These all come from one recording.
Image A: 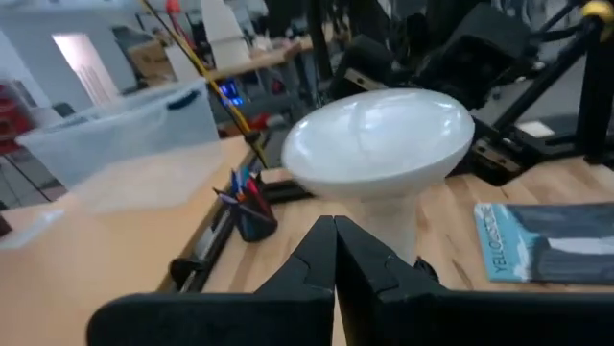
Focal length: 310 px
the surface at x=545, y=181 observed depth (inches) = 22.0
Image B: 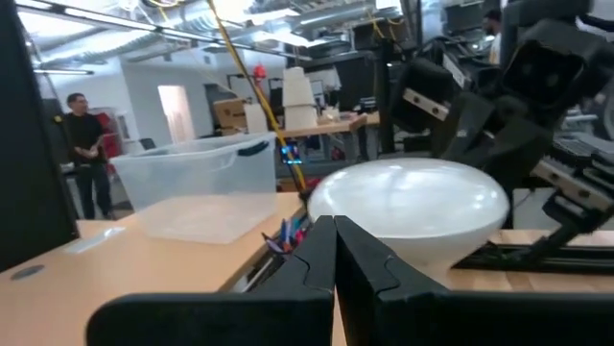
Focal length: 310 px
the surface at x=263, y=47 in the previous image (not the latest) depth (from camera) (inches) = 102.8
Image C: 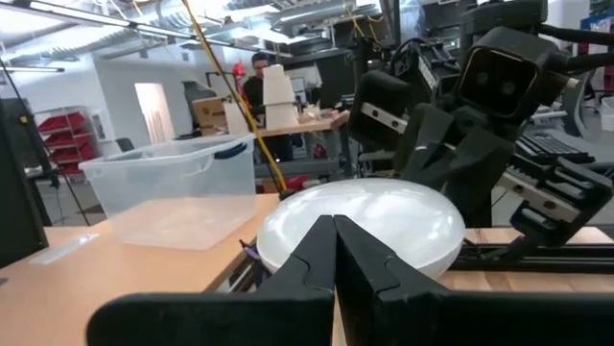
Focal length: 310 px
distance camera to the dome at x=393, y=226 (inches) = 5.0
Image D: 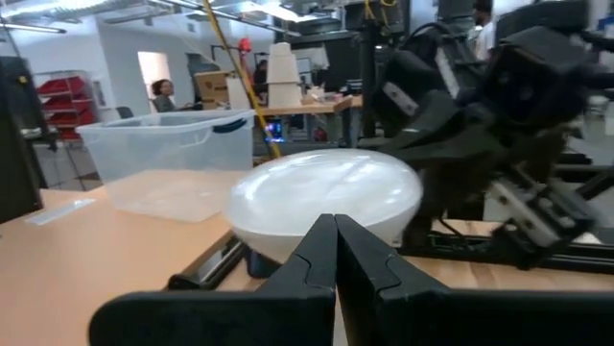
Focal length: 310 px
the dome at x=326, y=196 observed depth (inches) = 5.6
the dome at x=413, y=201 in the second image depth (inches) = 5.4
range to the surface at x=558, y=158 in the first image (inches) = 23.8
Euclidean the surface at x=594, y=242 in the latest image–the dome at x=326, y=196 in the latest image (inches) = 28.1
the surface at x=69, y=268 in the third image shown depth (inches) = 32.1
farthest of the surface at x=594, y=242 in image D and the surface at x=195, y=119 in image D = surface at x=195, y=119 in image D
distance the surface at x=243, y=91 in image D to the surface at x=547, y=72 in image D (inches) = 87.0
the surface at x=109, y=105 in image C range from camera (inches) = 200.0
